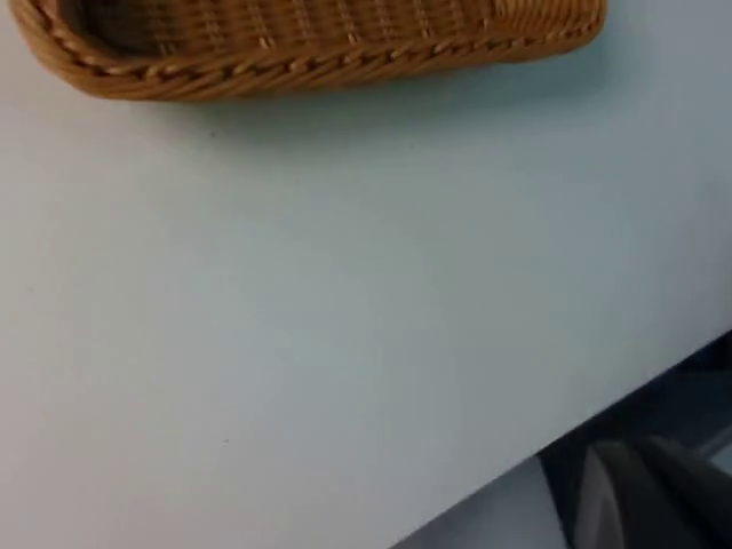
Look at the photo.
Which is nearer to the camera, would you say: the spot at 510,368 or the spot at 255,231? the spot at 255,231
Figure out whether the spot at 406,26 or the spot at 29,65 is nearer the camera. the spot at 29,65
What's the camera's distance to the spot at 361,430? about 35.7 centimetres
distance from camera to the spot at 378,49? about 31.7 centimetres
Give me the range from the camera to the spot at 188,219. about 32.5 centimetres
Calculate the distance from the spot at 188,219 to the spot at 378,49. about 11.6 centimetres
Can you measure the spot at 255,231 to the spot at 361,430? about 11.4 centimetres
